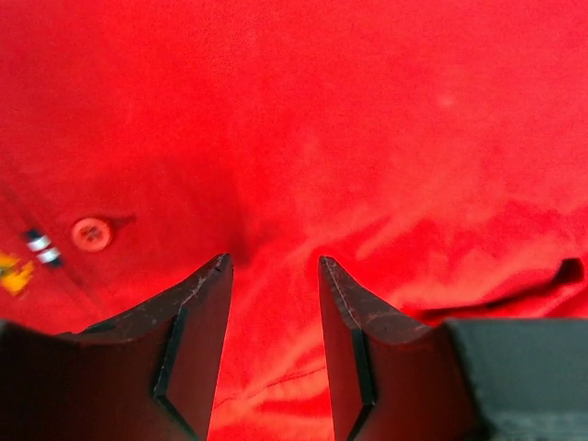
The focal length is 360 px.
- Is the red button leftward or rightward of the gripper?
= left
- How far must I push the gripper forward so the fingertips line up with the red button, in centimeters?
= 0.9
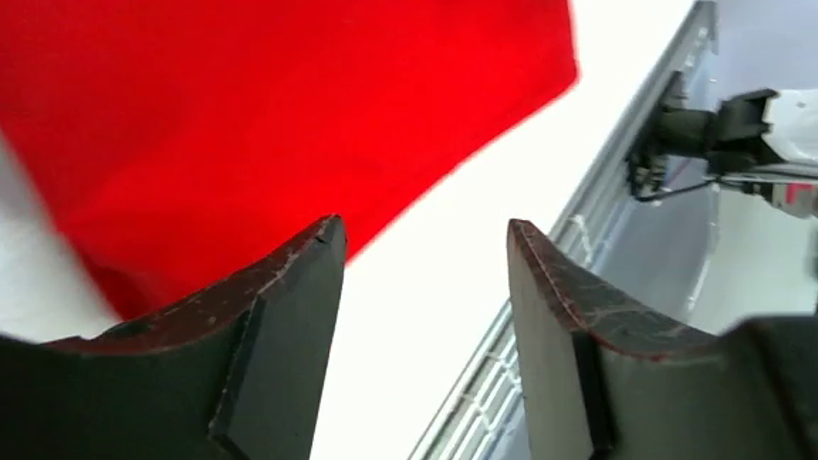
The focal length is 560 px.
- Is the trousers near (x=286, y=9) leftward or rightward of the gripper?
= left
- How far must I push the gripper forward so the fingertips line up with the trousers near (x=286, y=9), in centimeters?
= 10.5
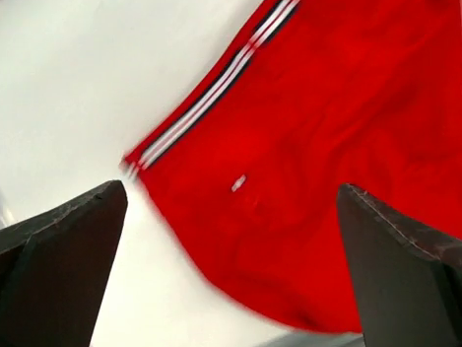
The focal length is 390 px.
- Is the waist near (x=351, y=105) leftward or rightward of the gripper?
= right
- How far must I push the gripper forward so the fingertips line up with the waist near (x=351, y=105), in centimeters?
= 16.7
